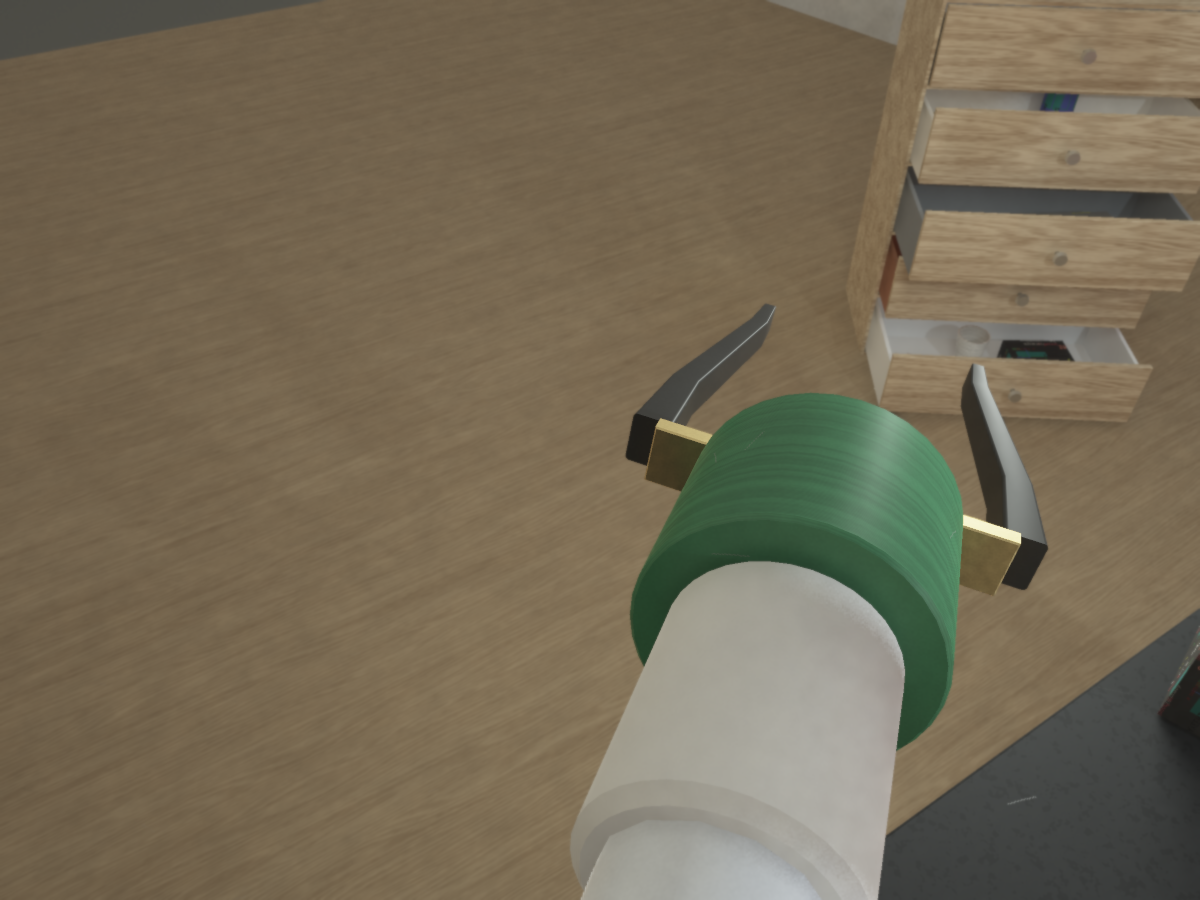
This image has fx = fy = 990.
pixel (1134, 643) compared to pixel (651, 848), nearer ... Pixel (651, 848).
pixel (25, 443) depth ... 2.09 m.
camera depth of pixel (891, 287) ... 2.13 m.
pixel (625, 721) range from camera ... 0.20 m.
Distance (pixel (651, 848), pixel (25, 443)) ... 2.29 m.
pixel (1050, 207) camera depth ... 2.18 m.
